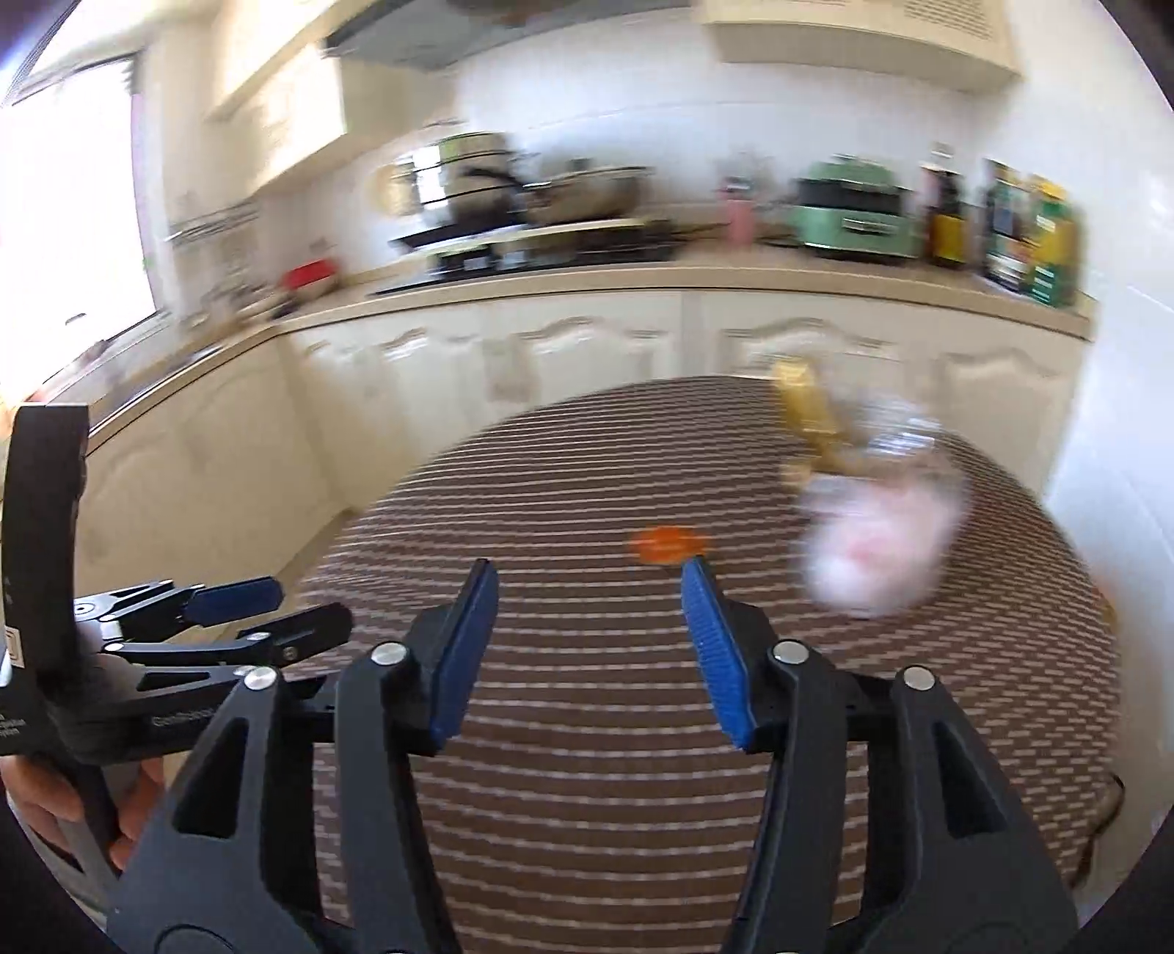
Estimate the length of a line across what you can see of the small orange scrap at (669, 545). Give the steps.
Physical size ≈ 4.9 cm
Opposite edges: (629, 545), (706, 545)
Size in pixels = 706 - 629 = 77 px
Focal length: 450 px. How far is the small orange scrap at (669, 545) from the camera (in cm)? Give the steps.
Depth = focal length × physical size / size in pixels = 450 × 4.9 / 77 = 28.6 cm
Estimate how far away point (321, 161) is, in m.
1.194
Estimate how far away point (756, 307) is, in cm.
67.9
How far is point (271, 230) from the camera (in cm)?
144.2
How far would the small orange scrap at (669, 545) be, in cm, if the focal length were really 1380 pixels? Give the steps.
Depth = focal length × physical size / size in pixels = 1380 × 4.9 / 77 = 87.8 cm
